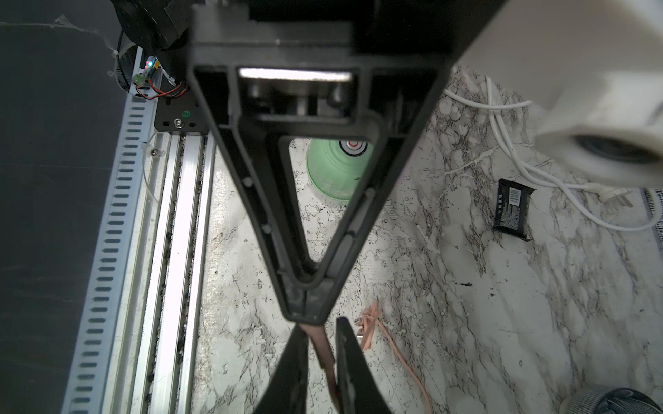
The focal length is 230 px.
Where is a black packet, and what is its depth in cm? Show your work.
Pixel: (512, 207)
Endpoints: (511, 234), (517, 182)
Size in pixels = sqrt((517 - 511)**2 + (234 - 182)**2) = 52 px
Real size ~ 7.8 cm
Depth = focal length * real size / size in pixels = 230 * 7.8 / 52 = 34.5 cm
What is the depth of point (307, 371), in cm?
7.9
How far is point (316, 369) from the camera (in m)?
0.287
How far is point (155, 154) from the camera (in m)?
0.326
